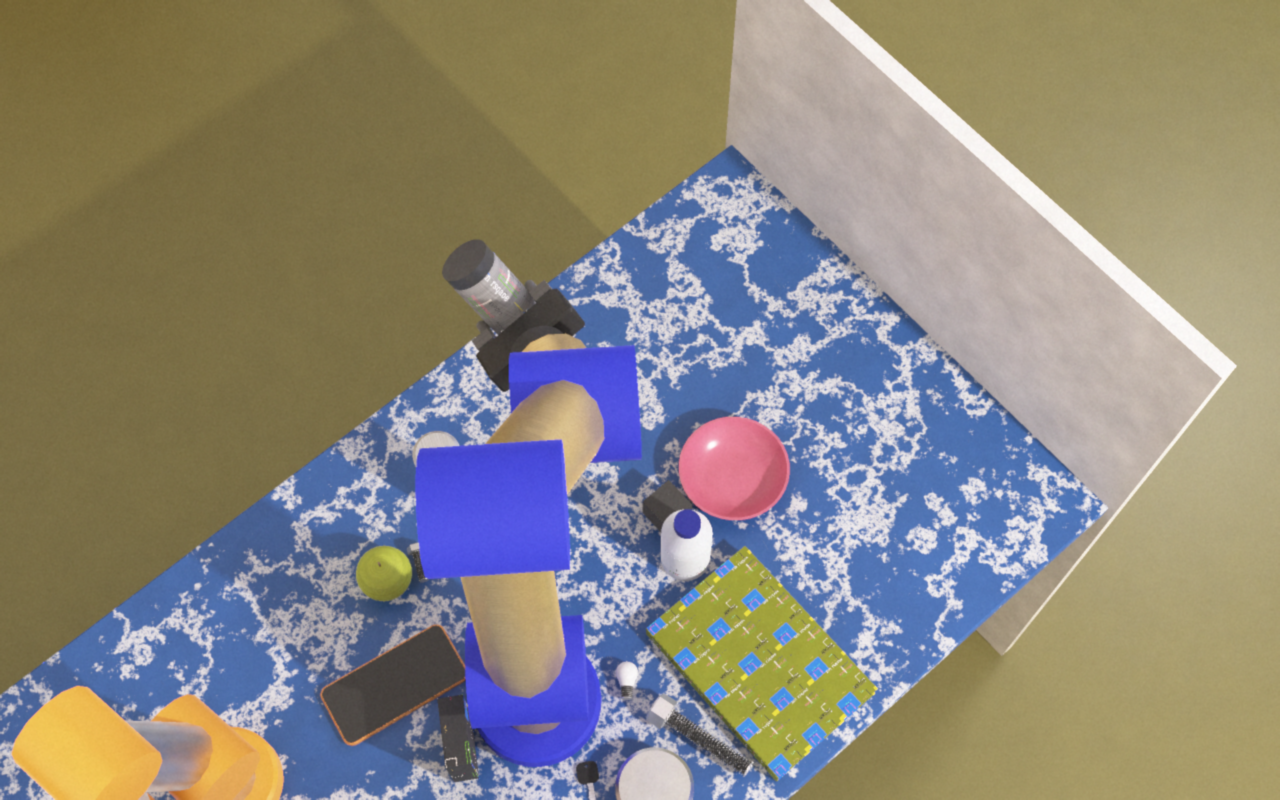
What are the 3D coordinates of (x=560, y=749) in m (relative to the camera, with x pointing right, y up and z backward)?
(-0.086, -0.379, -1.739)

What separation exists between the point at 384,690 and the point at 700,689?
353 millimetres

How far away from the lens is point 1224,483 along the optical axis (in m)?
2.598

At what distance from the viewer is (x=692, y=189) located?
6.751 ft

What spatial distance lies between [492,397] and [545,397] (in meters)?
0.499

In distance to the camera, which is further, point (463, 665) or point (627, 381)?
point (463, 665)

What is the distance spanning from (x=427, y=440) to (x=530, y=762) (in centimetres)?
36.9

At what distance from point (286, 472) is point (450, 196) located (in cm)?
57.3

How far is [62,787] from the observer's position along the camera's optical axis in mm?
1365

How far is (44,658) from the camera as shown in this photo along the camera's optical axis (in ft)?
8.187

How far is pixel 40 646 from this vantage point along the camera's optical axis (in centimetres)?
250.3

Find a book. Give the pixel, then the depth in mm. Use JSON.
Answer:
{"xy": [761, 662], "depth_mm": 1787}

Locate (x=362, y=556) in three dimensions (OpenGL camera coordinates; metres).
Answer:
(-0.315, -0.178, -1.821)

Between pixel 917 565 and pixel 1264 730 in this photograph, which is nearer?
pixel 917 565

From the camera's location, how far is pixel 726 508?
187.5cm

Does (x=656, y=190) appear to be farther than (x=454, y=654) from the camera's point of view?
Yes

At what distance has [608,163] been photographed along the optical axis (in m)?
2.846

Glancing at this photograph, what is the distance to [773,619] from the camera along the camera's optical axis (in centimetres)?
180.7
